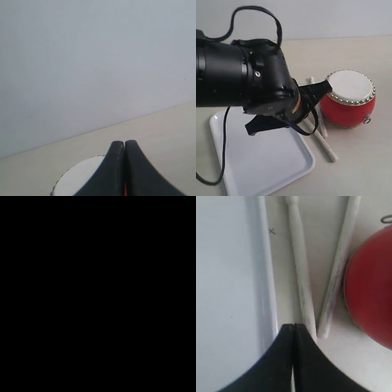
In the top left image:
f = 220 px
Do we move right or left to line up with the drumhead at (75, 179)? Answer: Left.
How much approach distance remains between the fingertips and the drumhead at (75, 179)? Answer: Approx. 16.6 cm.
